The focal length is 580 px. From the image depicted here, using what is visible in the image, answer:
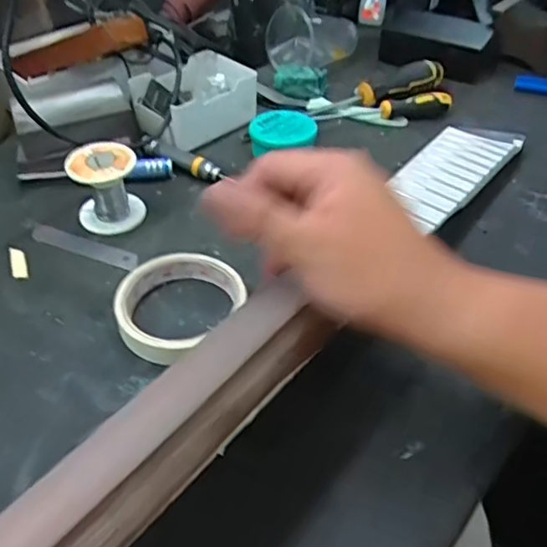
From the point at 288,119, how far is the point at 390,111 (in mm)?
118

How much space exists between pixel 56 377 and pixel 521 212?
39.9cm

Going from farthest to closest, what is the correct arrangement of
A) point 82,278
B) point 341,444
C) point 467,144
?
point 467,144 > point 82,278 > point 341,444

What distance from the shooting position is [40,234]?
0.484 metres

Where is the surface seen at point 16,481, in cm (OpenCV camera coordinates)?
(-14.7, 11.9, 33.3)

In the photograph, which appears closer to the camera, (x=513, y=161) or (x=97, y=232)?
(x=97, y=232)

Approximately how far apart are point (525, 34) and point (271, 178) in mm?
561

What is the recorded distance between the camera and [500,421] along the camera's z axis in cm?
35.8

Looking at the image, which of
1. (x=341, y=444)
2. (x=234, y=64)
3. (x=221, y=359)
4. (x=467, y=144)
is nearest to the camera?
(x=221, y=359)

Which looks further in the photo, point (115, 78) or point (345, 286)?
point (115, 78)

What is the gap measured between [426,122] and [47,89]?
38.5 cm

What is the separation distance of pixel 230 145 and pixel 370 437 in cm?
33.8

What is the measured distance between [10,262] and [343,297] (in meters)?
0.295

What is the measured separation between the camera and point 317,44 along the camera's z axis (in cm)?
71.0

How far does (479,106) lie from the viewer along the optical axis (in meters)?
0.686

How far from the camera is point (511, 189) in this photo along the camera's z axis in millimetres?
524

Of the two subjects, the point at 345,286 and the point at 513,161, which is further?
the point at 513,161

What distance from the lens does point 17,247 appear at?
1.546 feet

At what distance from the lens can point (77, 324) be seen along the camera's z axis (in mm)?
414

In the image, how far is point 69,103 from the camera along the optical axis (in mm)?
536

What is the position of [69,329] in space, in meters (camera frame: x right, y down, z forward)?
(-0.144, 0.040, 0.410)

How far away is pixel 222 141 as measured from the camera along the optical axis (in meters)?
0.584

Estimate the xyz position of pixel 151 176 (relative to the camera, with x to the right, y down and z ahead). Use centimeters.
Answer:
(-11.0, -8.8, 52.8)
